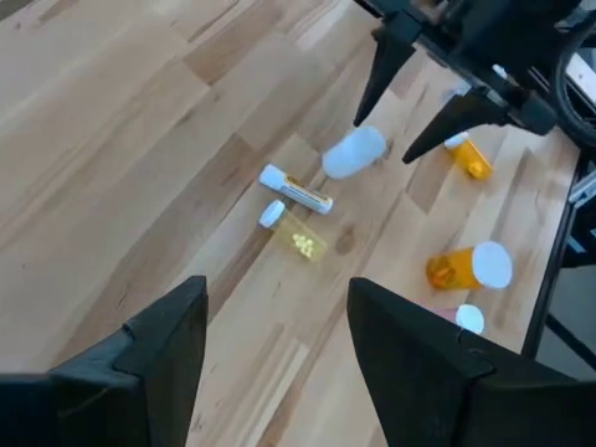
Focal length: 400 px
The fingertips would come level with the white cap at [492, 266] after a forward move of 25 centimeters.
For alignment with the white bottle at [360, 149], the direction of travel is right.
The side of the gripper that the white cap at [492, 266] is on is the right.
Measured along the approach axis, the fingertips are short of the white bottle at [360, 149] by 27 centimeters.
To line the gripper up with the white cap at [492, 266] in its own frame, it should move 22 centimeters to the right and 11 centimeters down.
